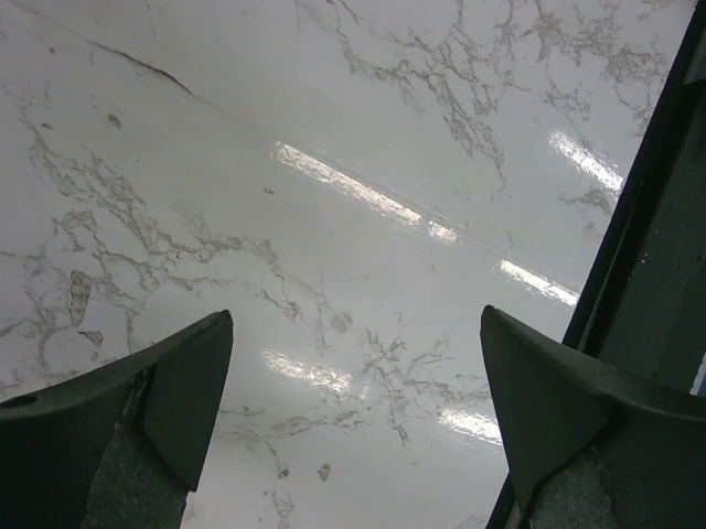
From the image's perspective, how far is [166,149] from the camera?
213 mm

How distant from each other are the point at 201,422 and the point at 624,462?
101 mm

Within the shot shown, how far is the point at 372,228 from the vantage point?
0.256 metres

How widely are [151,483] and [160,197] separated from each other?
15.6 centimetres

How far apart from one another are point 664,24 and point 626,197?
0.132 metres

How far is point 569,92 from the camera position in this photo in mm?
297

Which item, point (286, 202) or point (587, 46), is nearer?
point (286, 202)

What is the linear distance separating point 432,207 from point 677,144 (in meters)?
0.230

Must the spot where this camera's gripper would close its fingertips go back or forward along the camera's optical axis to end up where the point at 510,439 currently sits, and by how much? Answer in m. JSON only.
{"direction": "back", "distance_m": 0.029}

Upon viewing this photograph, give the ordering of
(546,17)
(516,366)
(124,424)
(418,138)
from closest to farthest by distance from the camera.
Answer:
(124,424)
(516,366)
(418,138)
(546,17)

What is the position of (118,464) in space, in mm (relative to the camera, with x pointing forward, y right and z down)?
(80, -45, 37)

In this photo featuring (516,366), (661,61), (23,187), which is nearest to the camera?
(516,366)

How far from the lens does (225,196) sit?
0.739ft

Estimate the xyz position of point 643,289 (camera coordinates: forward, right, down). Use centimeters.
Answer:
(34.0, 22.5, 1.8)

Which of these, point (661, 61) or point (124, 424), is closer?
point (124, 424)

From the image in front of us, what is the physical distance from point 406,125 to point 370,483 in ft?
0.734

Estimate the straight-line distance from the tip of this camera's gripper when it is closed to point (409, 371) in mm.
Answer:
139

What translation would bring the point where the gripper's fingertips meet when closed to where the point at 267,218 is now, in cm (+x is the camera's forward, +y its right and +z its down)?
(8.5, -4.8, -4.4)

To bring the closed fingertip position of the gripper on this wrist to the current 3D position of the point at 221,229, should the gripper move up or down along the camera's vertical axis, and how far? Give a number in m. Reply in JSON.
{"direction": "up", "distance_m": 0.038}

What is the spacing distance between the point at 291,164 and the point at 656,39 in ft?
0.972

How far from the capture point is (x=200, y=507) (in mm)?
237

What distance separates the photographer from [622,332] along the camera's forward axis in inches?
13.25

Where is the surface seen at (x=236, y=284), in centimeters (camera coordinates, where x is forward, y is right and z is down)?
(23.2, -6.6, 1.0)

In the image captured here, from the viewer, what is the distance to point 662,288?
1.136ft

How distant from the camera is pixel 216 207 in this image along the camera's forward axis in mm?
224

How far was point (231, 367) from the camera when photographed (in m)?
0.236

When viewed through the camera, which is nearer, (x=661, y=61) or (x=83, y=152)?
(x=83, y=152)
